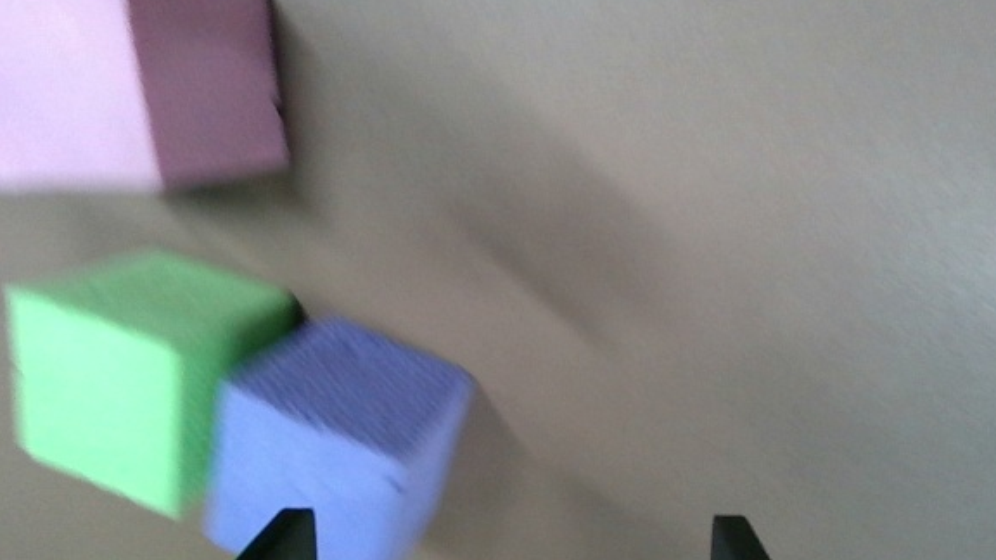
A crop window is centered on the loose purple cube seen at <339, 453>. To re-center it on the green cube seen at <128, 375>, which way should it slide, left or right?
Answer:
Left
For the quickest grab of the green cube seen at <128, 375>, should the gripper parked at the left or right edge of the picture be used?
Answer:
Left
